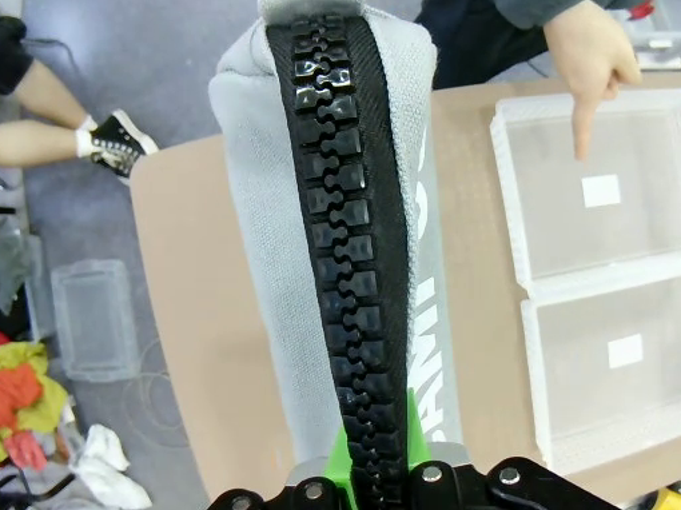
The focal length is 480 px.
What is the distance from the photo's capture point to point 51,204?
147.0 cm

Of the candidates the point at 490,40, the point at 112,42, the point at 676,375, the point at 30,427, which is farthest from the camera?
the point at 112,42

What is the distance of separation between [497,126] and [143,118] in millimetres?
1279

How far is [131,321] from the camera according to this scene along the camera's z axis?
1439mm

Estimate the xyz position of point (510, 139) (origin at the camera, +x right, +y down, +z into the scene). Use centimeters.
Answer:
(19.8, -13.8, 53.4)

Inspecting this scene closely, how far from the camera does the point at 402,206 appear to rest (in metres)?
0.104

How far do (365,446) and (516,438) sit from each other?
1.735 ft

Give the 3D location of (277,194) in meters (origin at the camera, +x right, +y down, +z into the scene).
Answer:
(-0.017, -0.017, 0.130)

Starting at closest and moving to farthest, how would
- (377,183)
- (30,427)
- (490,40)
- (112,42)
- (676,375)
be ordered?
1. (377,183)
2. (676,375)
3. (490,40)
4. (30,427)
5. (112,42)

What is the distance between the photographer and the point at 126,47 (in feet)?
4.673

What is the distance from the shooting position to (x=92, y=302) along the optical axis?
1.436m

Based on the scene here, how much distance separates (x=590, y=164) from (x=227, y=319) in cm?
47.8

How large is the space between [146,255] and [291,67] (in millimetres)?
518

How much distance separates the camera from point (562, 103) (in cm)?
47.3

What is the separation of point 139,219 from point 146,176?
0.173 ft

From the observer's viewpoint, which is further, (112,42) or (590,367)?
(112,42)

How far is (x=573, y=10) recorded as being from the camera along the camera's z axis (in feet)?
1.096

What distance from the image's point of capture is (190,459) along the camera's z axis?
145.5 centimetres

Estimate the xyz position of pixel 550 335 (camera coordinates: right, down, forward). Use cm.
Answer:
(25.4, 9.6, 54.3)

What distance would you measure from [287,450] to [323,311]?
1.698ft

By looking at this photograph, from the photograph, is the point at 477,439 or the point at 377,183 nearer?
the point at 377,183

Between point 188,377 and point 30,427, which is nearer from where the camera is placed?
point 188,377

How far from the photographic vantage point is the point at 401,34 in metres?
0.112
